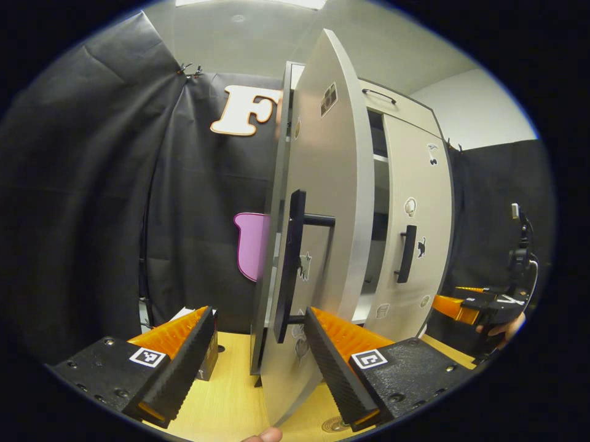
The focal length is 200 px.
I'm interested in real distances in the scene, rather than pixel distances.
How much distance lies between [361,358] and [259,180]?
671mm

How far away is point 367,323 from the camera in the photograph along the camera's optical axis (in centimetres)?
40.8

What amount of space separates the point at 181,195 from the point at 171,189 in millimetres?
46

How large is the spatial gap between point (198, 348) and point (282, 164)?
346 millimetres

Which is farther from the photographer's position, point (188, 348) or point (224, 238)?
point (224, 238)

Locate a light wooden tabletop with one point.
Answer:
(232,393)

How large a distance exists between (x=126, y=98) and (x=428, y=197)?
895mm

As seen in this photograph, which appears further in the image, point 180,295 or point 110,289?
point 180,295

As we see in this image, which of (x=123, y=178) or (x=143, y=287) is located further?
(x=143, y=287)

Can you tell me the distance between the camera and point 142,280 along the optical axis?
0.51 metres

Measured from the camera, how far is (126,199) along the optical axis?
416mm

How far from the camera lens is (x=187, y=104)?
1.929 feet

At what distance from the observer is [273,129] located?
67.2 cm

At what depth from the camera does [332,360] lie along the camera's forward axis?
7.5 cm

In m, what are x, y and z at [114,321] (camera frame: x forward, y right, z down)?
(0.350, -0.570, 0.388)

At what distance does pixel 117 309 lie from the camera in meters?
0.37

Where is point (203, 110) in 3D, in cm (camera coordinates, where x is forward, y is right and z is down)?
(61.6, -34.6, -52.0)

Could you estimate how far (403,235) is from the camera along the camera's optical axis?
426mm
